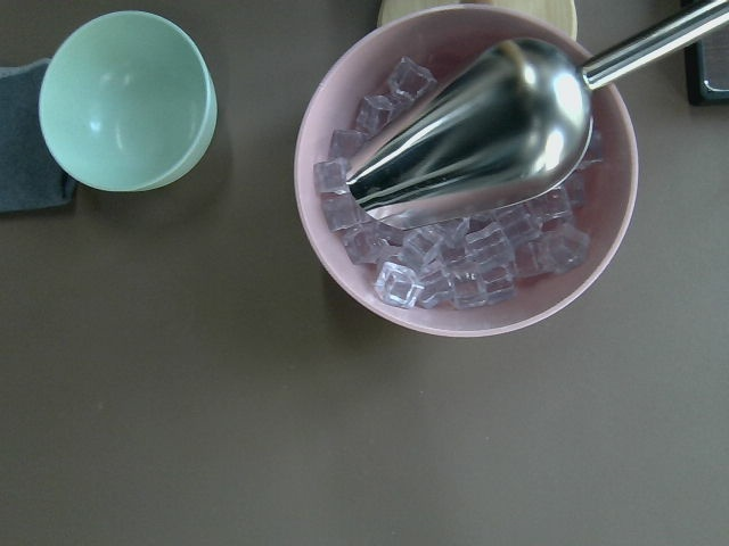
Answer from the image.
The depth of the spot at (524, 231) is 34.1 cm.
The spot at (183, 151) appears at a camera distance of 42.8 cm.
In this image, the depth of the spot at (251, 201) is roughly 42.7 cm.
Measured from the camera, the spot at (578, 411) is 38.6 cm away.
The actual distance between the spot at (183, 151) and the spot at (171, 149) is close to 1.2 cm.
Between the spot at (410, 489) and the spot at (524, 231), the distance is 21.1 cm.
